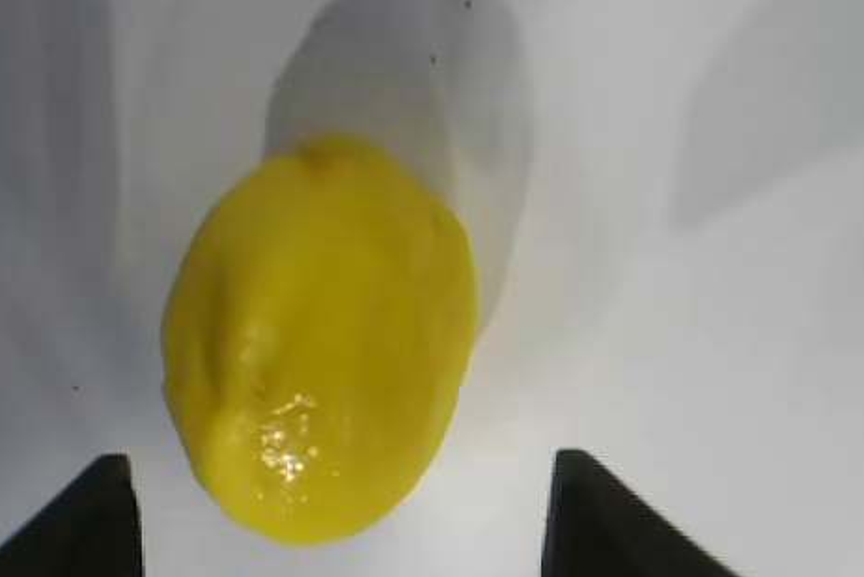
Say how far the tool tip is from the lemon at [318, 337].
It's 29 mm.
